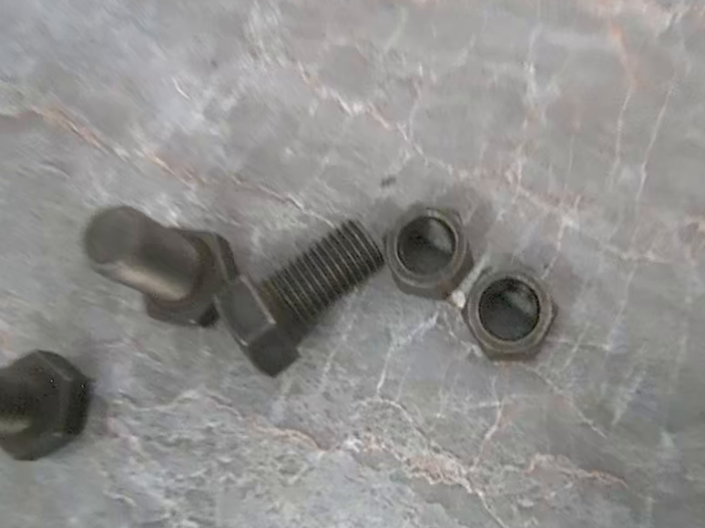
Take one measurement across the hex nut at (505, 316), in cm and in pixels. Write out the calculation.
Physical span ≈ 2.1 cm
Opposite edges: (486, 356), (528, 272)
Span in pixels = √((528 − 486)² + (356 − 272)²) = 94 px
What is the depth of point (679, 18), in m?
0.172
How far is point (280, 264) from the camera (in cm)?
17.2
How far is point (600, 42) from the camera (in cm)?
17.4
